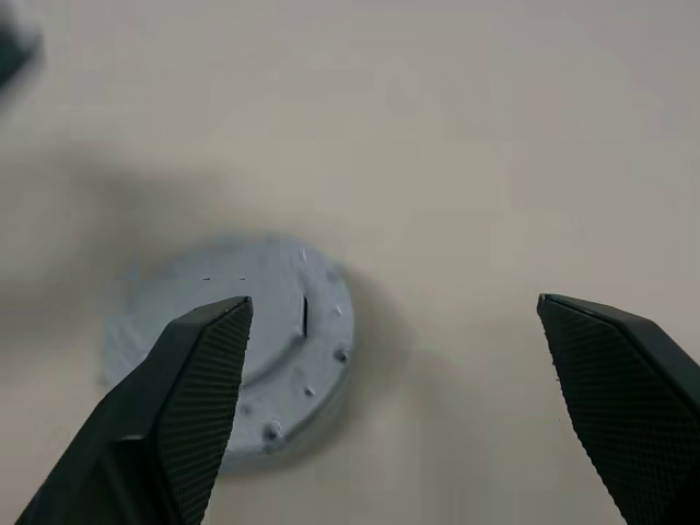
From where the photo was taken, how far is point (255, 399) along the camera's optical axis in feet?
0.479

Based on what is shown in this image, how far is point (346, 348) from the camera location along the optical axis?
0.153 metres

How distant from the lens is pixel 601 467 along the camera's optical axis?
76 mm

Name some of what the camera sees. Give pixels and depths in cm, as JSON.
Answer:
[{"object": "hub", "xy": [273, 316], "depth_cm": 16.1}]

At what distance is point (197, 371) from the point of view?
0.069m

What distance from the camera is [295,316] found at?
161 millimetres

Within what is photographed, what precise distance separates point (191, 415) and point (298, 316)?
95mm

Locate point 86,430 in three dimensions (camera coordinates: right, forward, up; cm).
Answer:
(-3.5, 5.8, -2.2)

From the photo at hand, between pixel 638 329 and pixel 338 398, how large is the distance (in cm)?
11.2

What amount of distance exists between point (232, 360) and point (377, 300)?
0.108m

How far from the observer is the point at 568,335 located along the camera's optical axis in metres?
0.087

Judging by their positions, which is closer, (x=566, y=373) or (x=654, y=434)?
(x=654, y=434)

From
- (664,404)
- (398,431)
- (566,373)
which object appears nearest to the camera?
(664,404)

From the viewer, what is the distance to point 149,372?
6.5cm

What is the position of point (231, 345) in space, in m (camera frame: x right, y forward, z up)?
(-0.023, 0.087, -0.016)

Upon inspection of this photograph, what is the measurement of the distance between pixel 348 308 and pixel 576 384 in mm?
89

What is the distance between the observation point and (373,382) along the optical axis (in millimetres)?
166

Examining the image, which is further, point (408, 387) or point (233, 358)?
point (408, 387)
